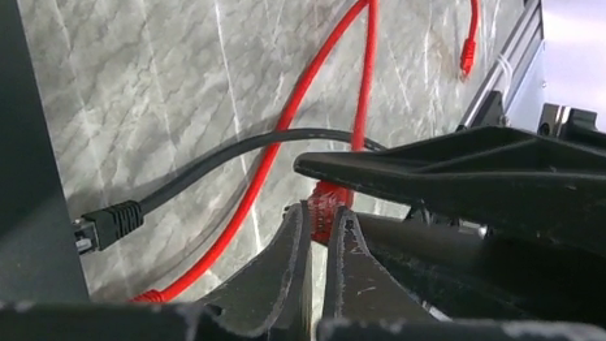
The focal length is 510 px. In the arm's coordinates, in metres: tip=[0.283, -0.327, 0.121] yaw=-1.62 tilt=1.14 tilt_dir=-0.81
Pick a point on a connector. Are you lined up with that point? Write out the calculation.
Connector: pixel (104, 227)
Where the gripper would land, going straight down: (326, 219)
Error right in the picture ≈ -0.015 m
Error up in the picture ≈ -0.015 m
Picture right, in the arm's axes = (cos(yaw), sin(yaw)) = (cos(-1.62), sin(-1.62)) = (-0.049, -0.999)
Picture up, in the arm's axes = (-sin(yaw), cos(yaw)) = (0.999, -0.049)
Move = error right × picture right + error up × picture up = -0.015 × (-0.049, -0.999) + (-0.015) × (0.999, -0.049) = (-0.014, 0.016) m
New position = tip + move = (0.283, -0.327) + (-0.014, 0.016) = (0.269, -0.311) m
Distance to move = √((-0.014)² + 0.016²) = 0.021 m
Lined up (within 0.02 m)? 0.021 ≥ 0.02, so no
